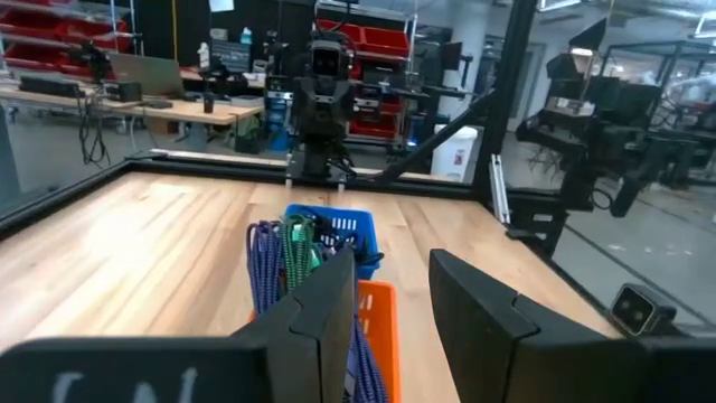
Input: Is the orange basket at [376, 303] higher or lower than the gripper's aim point in the wrist camera, and by what distance? Reply in plain English.
Output: Around 14.8 cm down, I think.
Input: Is the blue basket at [349, 219] beyond where the jaws end up after a 90 cm advance along their pointing direction?
Output: No.
Input: How far should I advance the hand so its fingertips are level with the orange basket at [376, 303]? Reply in plain English.
Output: 19.2 cm more.
